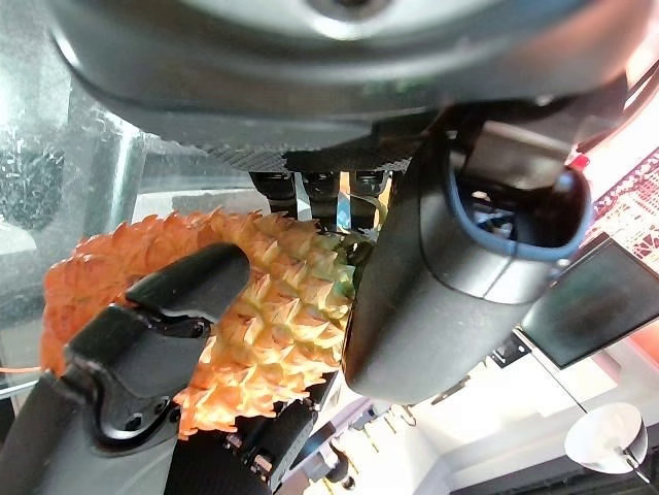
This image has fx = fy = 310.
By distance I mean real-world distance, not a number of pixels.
The distance separating the spot at pixel (200, 135) and the spot at pixel (38, 45) is roughly 21 cm.
Judging by eye, the spot at pixel (456, 224) is 7 cm from the camera.
Comparing the spot at pixel (38, 45) and the spot at pixel (444, 378), the smaller distance from the camera belongs to the spot at pixel (444, 378).
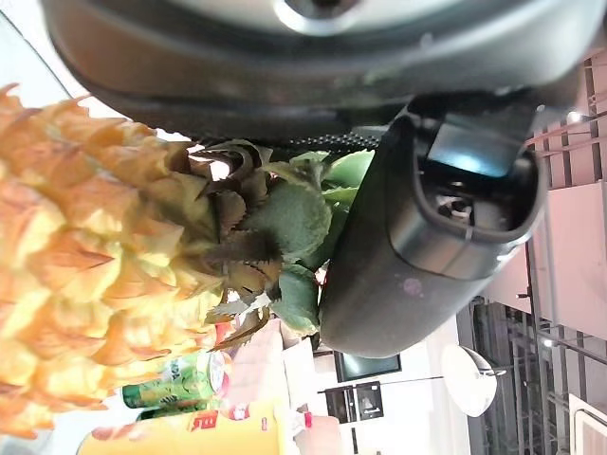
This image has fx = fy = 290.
The distance separating the spot at pixel (68, 272) and the spot at pixel (343, 122) is roughly 7 cm.
Judging by eye, the spot at pixel (205, 187) is 8 cm from the camera.
Comparing the spot at pixel (167, 379) and the spot at pixel (397, 183), the smaller distance from the camera belongs to the spot at pixel (397, 183).
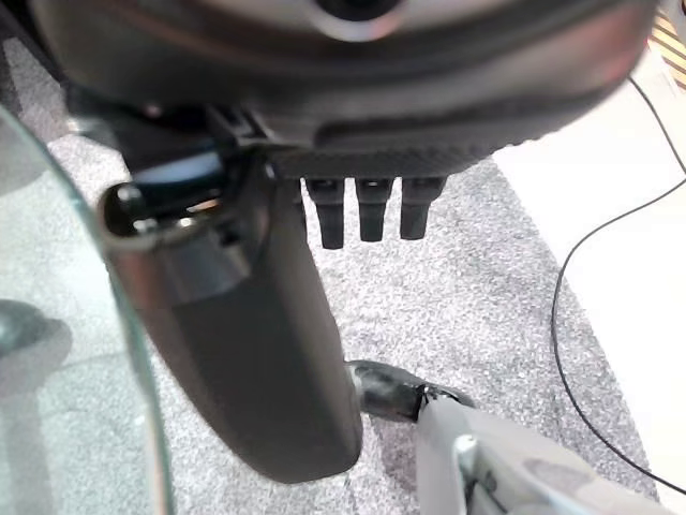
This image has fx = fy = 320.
The distance separating the spot at pixel (296, 148) and the spot at pixel (251, 356) is roughly 4 cm.
Judging by eye, the spot at pixel (296, 148) is 6 cm from the camera.
Comparing the spot at pixel (29, 354) and the spot at pixel (284, 188), the smaller distance from the camera belongs to the spot at pixel (284, 188).
